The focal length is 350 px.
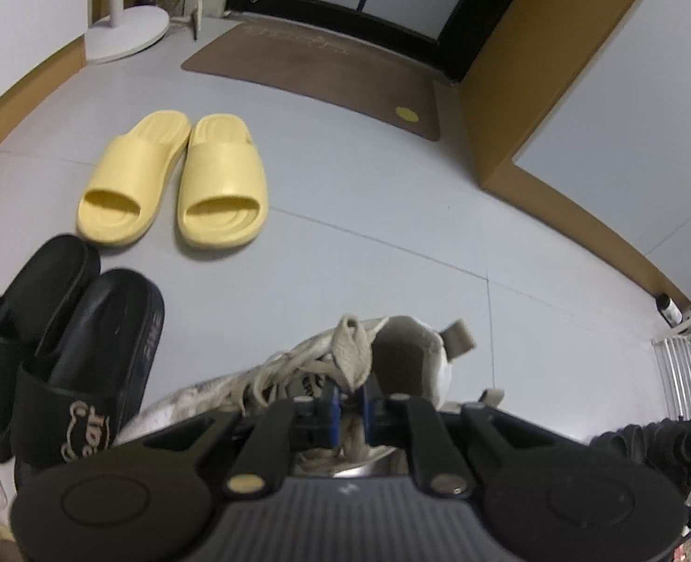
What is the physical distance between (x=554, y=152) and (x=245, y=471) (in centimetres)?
64.8

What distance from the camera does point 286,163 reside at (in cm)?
49.4

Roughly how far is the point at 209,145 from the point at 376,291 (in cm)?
27.3

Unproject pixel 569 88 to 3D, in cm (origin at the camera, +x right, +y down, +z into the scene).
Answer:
(35.2, -31.2, 39.9)

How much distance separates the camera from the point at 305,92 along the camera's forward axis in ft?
2.01

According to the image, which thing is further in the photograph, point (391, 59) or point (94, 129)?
point (391, 59)

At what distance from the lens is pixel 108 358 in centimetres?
25.7

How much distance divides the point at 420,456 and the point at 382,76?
884mm

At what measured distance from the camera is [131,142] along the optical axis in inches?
13.11

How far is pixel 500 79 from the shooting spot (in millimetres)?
627

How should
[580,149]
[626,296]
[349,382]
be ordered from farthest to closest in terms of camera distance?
[626,296] > [580,149] > [349,382]

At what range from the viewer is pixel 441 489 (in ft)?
0.18

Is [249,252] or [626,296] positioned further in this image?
[626,296]

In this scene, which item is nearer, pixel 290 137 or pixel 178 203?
pixel 178 203

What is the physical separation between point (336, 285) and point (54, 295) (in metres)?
0.33

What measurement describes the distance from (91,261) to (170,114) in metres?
0.28

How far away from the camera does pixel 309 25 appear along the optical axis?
78.5 centimetres

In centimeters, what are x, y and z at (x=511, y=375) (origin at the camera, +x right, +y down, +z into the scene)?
(23.1, 12.9, 42.7)

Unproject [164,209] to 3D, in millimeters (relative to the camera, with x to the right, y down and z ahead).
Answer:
(-230, -94, 390)

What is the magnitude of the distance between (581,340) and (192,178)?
0.67 m

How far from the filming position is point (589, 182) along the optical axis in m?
0.53

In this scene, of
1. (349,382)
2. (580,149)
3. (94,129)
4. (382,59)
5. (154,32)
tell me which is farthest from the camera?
(382,59)

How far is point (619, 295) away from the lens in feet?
2.16
